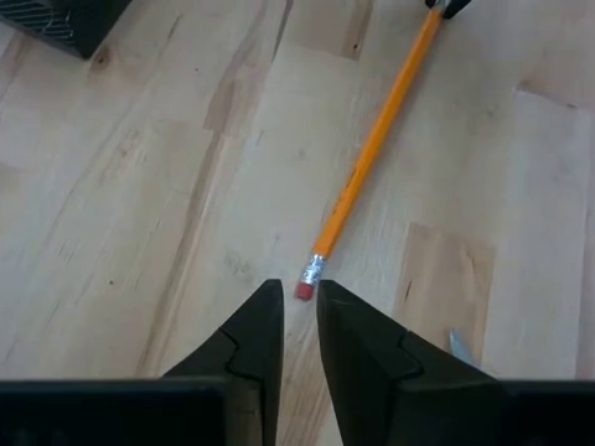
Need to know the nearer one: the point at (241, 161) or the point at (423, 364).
the point at (423, 364)
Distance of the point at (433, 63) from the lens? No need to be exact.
245 mm
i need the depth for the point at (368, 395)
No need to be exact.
70 mm
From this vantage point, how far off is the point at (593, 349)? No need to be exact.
202 mm
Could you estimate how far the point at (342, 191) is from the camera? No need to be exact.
217 mm
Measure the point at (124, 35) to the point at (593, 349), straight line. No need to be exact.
297 mm
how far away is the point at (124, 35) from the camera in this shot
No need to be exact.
226 mm
